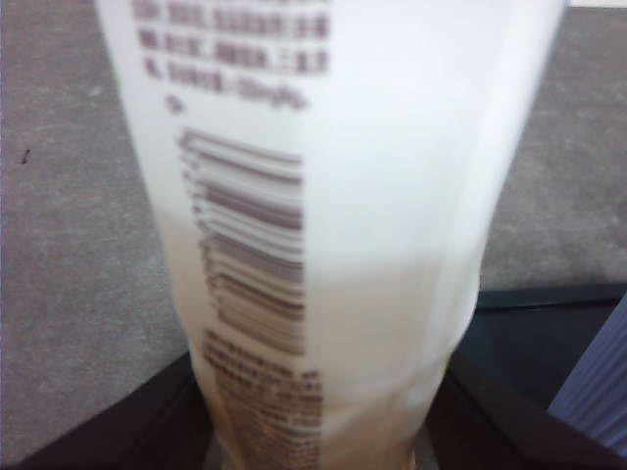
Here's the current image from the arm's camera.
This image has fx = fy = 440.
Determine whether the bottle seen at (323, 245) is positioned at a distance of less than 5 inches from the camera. yes
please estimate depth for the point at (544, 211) Depth: 11.1 inches.
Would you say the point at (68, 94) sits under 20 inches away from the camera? yes
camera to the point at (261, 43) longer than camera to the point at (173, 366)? no
